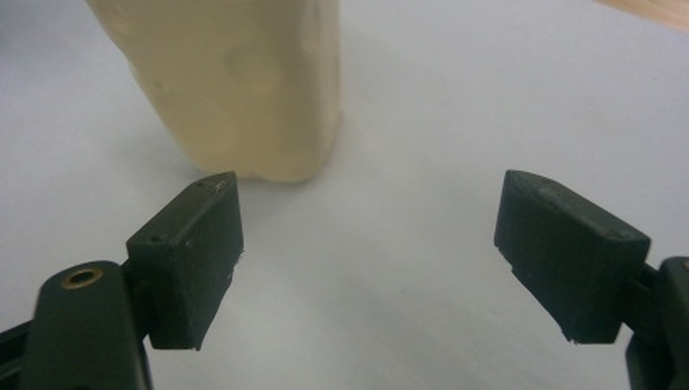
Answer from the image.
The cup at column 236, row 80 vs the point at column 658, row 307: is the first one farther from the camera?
yes
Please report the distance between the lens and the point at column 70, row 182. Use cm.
20.1 centimetres
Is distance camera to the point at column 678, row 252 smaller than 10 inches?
yes
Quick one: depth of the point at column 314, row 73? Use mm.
145 millimetres
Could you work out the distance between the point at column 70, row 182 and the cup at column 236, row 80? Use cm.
13.9 centimetres
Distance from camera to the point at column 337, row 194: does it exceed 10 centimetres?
yes
